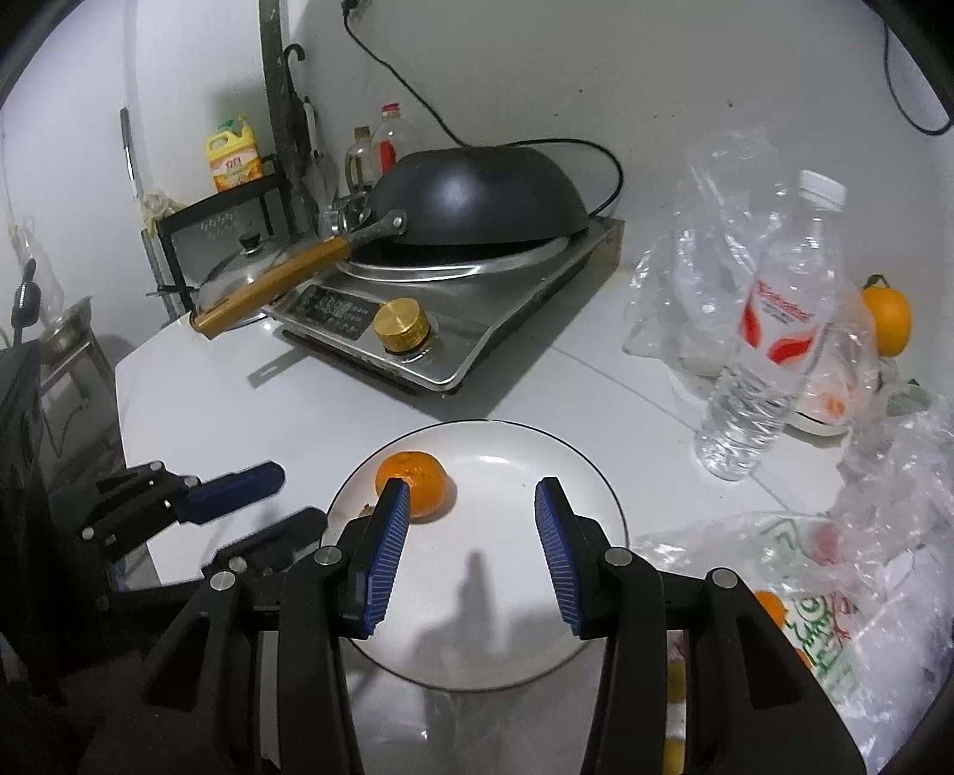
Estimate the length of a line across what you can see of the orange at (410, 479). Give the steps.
Actual span ≈ 4.4 cm
Opposite edges: (384, 460), (443, 502)
Apparent span = √((443 - 384)² + (502 - 460)²) = 72 px
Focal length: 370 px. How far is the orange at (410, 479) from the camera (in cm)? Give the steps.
Depth = focal length · actual span / apparent span = 370 · 4.4 / 72 = 22.6 cm
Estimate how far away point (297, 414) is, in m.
0.325
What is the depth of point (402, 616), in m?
0.179
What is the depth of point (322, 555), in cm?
7.6
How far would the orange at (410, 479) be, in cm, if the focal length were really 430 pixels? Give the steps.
Depth = focal length · actual span / apparent span = 430 · 4.4 / 72 = 26.3 cm
